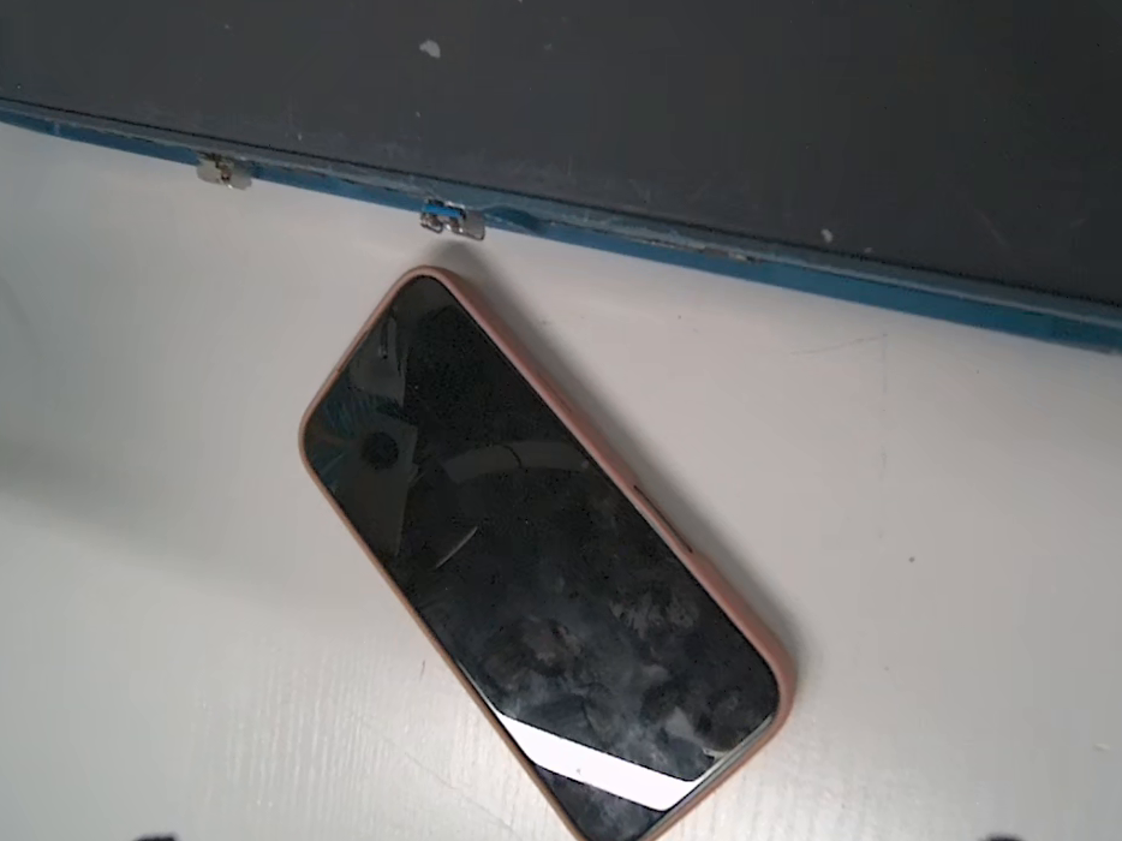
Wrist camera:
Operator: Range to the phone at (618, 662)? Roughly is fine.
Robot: 0.21 m
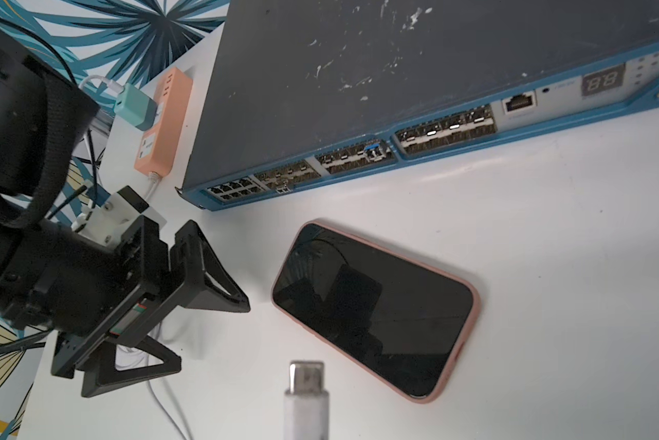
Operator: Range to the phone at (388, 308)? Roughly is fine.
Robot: 0.23 m
